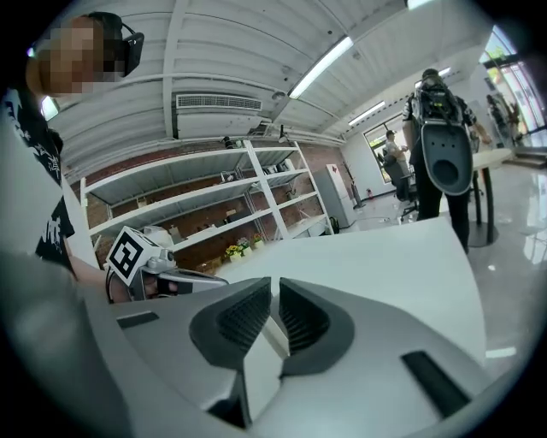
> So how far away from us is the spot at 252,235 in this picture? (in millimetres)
2053 mm
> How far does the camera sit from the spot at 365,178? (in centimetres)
435.9 cm
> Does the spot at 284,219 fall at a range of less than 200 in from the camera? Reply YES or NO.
YES
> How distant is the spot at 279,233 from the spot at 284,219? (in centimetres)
79.6 cm
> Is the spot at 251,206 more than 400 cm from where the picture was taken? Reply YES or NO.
NO
